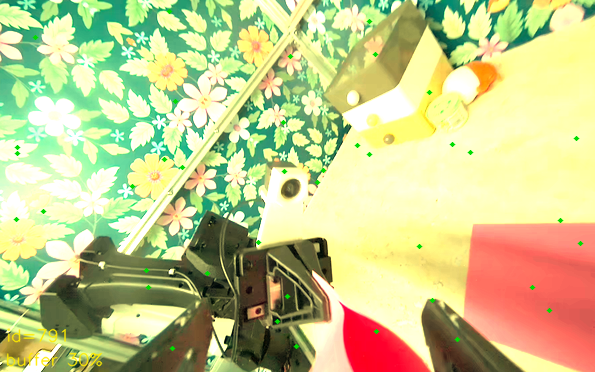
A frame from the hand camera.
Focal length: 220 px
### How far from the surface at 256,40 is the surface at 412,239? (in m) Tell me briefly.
Straight line: 0.714 metres.

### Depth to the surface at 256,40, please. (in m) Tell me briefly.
It's 0.734 metres away.

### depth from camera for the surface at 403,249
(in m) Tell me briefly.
0.404 metres from the camera.

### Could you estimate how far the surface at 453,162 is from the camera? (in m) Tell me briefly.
Depth: 0.415 metres.

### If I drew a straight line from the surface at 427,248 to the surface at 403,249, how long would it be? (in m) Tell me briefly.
It comes to 0.046 metres.

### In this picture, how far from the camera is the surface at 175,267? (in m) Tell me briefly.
Its depth is about 0.321 metres.

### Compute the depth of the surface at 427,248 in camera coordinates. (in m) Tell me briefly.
Depth: 0.368 metres.

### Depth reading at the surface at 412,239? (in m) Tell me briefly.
Approximately 0.402 metres.

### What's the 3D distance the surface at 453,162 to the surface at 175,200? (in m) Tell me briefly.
Approximately 0.723 metres.

